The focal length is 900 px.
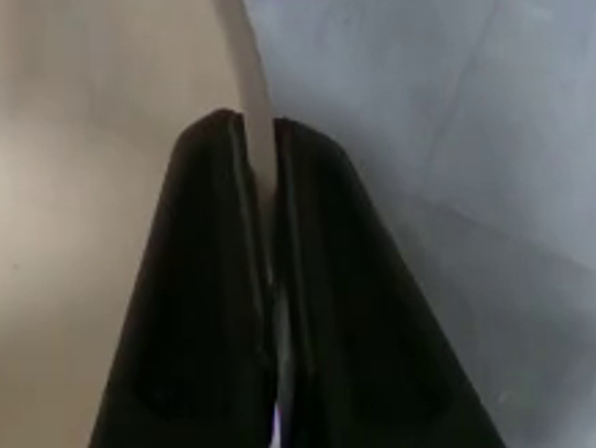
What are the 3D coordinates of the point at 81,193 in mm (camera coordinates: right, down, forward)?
(-42, -6, 168)

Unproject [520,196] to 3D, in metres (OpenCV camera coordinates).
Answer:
(0.160, -0.022, 0.680)

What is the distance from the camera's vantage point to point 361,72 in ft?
2.25

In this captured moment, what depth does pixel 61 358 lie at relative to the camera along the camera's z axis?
0.16 m

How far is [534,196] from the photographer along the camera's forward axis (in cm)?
67.8

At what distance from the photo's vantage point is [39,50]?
16.4 cm

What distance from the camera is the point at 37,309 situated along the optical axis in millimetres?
169

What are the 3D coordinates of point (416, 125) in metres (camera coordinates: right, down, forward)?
(0.086, -0.075, 0.684)

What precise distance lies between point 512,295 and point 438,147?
0.12 metres

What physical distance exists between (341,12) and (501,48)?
11.9cm

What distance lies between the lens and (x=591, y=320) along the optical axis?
2.240 ft

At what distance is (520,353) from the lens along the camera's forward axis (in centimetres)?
69.3

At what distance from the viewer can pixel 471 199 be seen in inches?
26.93

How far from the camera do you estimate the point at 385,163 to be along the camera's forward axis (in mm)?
689
